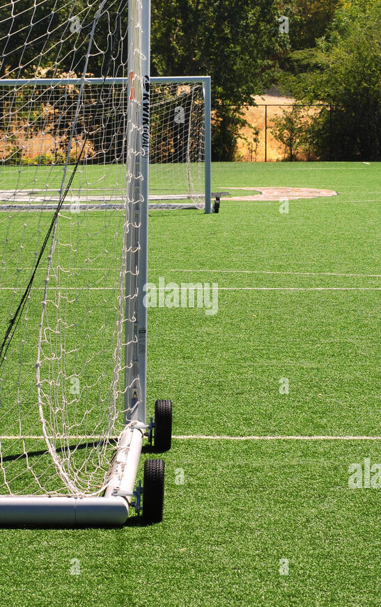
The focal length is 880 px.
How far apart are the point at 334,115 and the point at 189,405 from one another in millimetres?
31229

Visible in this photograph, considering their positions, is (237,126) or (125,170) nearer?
(125,170)

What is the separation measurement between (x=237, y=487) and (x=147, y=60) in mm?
2190

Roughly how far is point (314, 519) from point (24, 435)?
6.10 ft

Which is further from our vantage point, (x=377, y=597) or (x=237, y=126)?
(x=237, y=126)

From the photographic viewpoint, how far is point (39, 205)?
579 inches

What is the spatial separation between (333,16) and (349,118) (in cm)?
2544

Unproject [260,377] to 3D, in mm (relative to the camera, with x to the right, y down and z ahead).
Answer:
(489, 519, 6205)

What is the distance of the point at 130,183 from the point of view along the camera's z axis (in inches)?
181

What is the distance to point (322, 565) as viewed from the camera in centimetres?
358

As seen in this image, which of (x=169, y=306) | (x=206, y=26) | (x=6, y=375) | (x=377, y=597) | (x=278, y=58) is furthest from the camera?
(x=278, y=58)

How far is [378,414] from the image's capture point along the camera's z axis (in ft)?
17.9

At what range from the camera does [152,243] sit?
488 inches

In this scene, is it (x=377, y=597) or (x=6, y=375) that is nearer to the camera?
(x=377, y=597)

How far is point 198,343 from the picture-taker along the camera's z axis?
7116 mm

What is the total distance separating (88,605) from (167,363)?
11.0 feet

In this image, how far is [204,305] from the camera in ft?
27.9

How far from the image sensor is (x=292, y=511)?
4097 mm

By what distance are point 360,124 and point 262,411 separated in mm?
30985

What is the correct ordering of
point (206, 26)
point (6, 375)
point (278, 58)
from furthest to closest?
point (278, 58)
point (206, 26)
point (6, 375)

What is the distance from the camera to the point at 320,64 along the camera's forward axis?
37.5 metres

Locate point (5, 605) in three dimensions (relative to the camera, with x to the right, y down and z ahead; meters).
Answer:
(-0.69, 1.13, 3.25)

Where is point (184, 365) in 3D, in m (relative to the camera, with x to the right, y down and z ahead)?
(-0.04, 0.46, 6.49)
